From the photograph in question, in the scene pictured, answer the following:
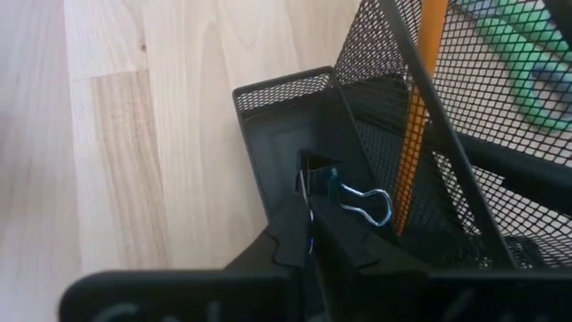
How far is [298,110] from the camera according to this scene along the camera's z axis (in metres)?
0.18

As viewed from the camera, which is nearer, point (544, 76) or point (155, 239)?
point (155, 239)

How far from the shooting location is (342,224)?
7.9 centimetres

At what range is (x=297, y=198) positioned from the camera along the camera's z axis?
0.323ft

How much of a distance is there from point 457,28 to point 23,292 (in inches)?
12.19

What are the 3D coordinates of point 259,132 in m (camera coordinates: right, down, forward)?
(-0.016, -0.016, 0.173)

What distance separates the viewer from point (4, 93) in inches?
6.82

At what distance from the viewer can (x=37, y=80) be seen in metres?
0.18

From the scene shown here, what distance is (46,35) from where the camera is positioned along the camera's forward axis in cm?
18.2

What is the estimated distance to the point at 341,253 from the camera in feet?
0.23

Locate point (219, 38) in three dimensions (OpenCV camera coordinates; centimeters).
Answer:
(-4.4, -7.9, 18.9)

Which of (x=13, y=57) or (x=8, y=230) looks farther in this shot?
(x=13, y=57)

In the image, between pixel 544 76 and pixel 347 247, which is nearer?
pixel 347 247

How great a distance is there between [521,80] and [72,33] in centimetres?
29.4

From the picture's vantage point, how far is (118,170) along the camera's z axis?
168 mm

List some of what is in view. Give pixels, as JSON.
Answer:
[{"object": "leaning orange pencil", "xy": [417, 106]}, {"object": "binder clip", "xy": [344, 199]}]

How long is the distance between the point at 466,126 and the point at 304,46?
0.12 meters

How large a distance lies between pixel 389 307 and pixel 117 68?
198mm
